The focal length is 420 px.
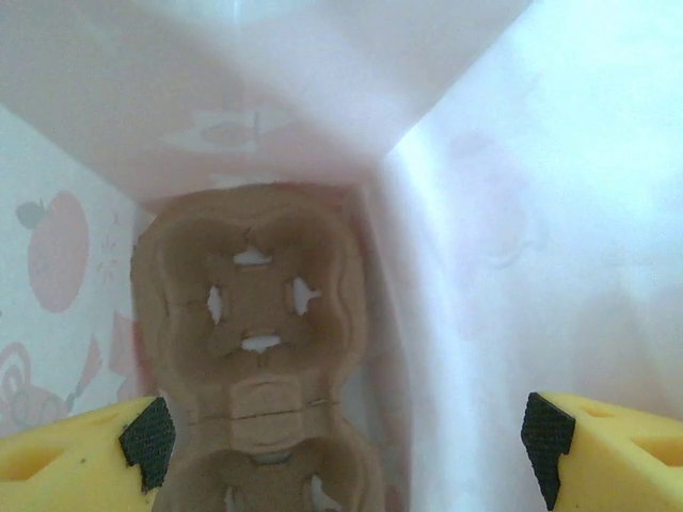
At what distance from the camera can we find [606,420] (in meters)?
0.075

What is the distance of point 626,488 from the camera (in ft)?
0.207

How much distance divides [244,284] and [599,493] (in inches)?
7.69

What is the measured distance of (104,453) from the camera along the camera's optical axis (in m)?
0.068

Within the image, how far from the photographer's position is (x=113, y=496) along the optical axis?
7.1 centimetres

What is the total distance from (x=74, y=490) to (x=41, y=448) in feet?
0.046

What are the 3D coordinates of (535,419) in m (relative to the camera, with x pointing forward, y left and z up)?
(0.090, -0.042, -0.036)

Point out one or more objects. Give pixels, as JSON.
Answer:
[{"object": "brown cardboard cup carrier", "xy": [251, 309]}]

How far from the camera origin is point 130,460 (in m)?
0.076

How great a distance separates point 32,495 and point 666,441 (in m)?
0.098

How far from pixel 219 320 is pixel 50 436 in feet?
0.528

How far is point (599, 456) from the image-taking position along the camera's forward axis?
6.9 centimetres

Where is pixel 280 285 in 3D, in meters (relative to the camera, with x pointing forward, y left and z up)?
(0.239, 0.037, -0.017)

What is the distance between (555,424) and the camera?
0.082m

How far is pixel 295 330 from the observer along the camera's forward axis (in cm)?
23.7
